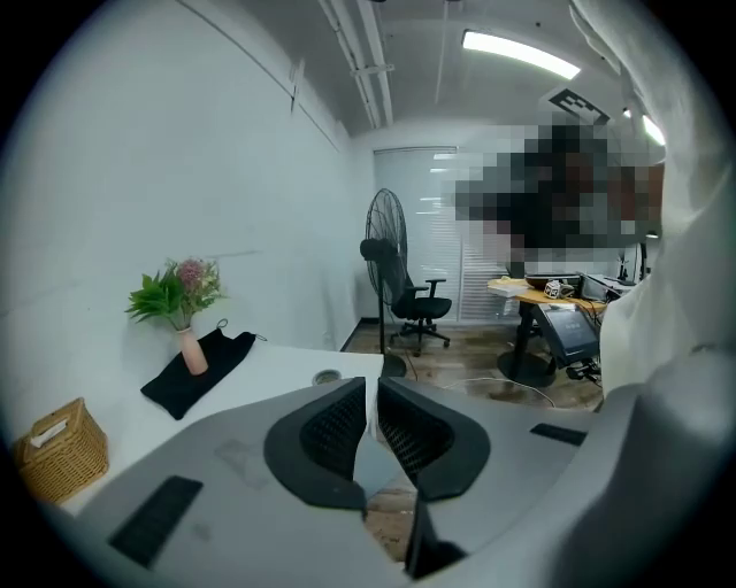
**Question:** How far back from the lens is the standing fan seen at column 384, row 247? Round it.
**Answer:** Roughly 112 cm.

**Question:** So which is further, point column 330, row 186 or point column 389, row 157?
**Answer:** Point column 389, row 157.

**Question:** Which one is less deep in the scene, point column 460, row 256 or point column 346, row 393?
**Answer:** Point column 346, row 393.

